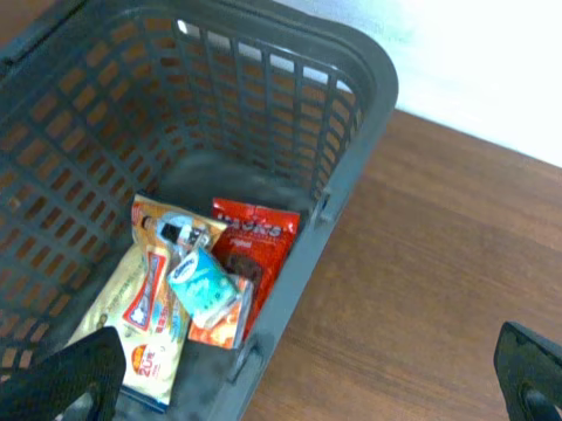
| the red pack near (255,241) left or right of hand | left |
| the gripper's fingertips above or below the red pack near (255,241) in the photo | below |
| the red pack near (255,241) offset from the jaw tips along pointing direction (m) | 0.328 |
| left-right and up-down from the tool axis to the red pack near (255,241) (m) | 0.069 to the left, 0.164 down |
